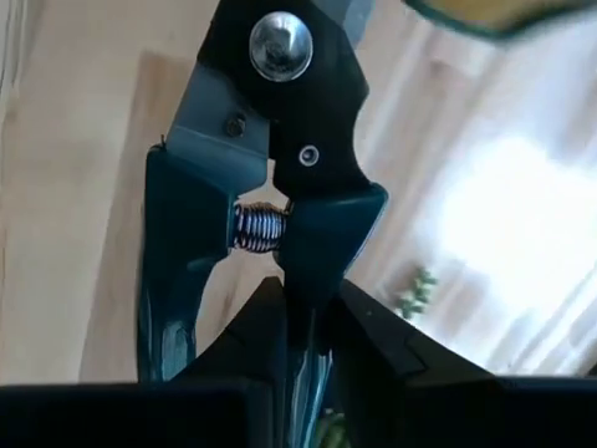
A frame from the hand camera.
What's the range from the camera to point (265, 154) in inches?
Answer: 3.4
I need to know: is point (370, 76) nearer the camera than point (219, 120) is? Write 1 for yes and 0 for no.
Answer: 0
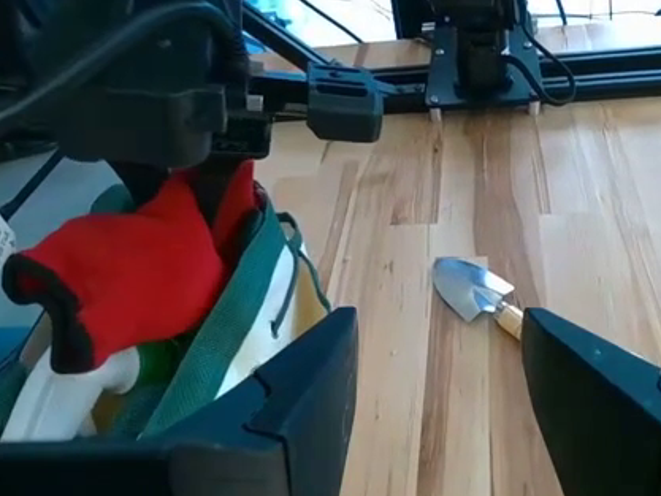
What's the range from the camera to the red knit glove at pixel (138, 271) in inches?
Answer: 9.0
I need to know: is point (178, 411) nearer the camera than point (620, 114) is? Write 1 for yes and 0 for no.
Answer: 1
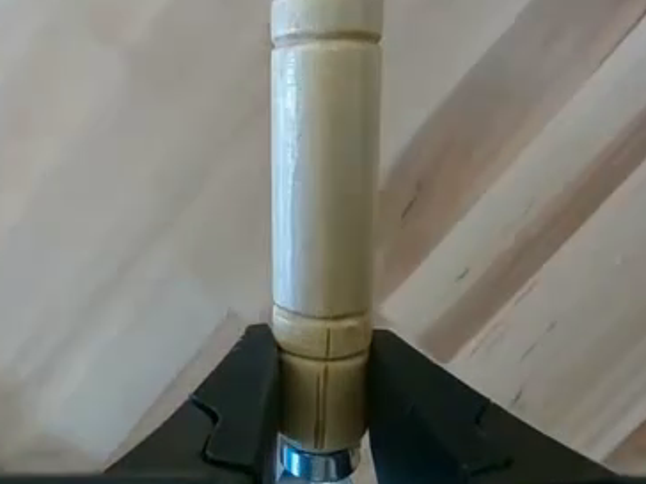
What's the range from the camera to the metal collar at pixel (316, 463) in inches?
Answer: 3.7
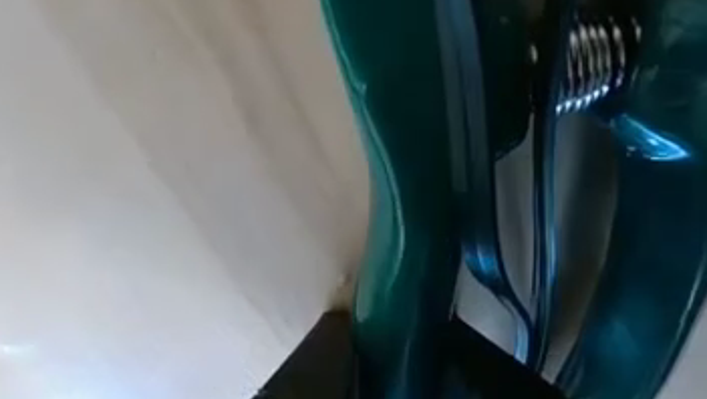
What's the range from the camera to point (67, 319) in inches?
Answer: 3.5
